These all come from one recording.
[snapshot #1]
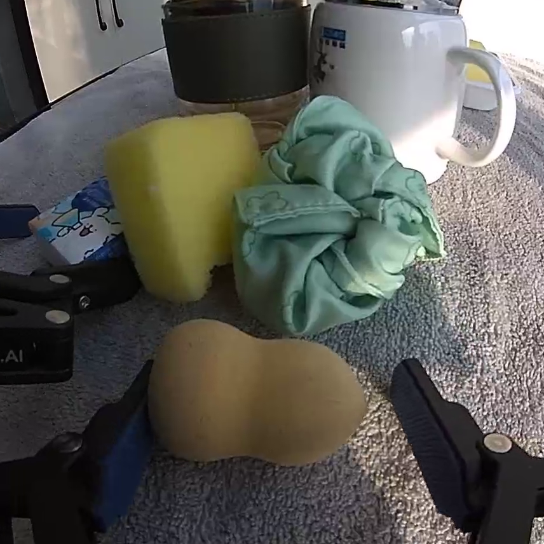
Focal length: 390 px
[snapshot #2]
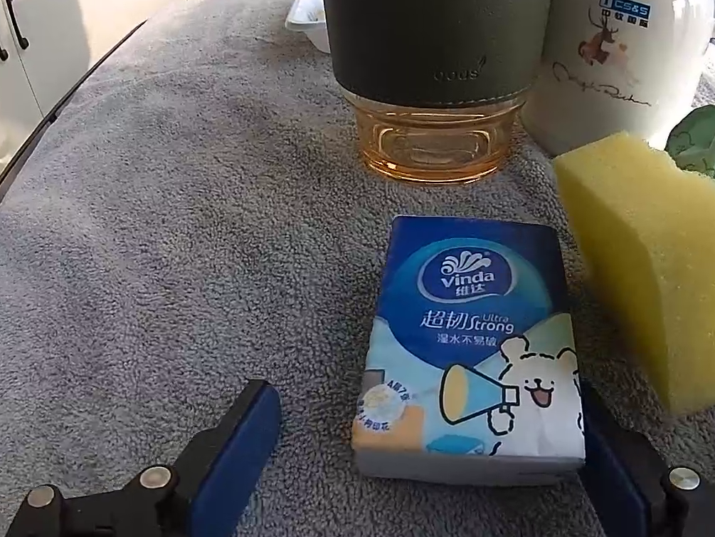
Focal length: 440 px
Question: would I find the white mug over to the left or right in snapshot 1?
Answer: Right.

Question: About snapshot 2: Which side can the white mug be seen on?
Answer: Right.

